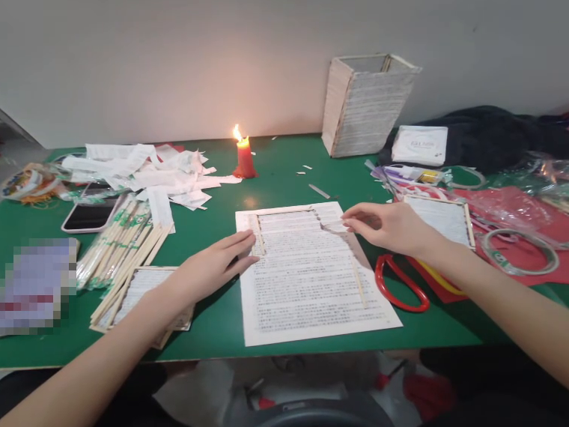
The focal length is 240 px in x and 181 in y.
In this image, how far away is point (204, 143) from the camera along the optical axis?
0.589 metres

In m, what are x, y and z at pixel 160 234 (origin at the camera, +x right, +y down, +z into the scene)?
(-0.209, 0.048, 0.383)

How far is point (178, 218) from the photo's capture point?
41.2 centimetres

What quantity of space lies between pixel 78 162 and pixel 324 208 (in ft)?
1.542

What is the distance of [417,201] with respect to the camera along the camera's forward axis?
0.431 m

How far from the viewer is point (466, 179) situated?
0.513 meters

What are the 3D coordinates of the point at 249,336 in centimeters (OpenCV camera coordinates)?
(-4.2, 19.3, 27.3)

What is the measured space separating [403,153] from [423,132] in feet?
0.258

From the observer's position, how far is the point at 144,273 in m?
0.326

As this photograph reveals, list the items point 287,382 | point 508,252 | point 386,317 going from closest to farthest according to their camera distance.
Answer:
point 386,317 → point 508,252 → point 287,382

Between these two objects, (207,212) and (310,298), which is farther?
(207,212)

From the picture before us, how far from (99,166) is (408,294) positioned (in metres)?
0.583

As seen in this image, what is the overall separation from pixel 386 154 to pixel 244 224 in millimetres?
379

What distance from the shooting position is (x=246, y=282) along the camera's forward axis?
0.323 m

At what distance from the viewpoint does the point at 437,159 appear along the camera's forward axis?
48.9 cm

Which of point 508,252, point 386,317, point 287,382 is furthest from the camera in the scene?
point 287,382

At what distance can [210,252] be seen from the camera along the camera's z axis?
0.301 m

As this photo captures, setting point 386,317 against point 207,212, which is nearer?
point 386,317

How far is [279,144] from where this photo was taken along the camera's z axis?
23.51 inches

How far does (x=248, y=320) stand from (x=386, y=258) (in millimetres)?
224

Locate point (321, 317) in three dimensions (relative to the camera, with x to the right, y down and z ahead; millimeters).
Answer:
(44, 172, 292)

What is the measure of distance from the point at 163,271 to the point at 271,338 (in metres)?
0.189
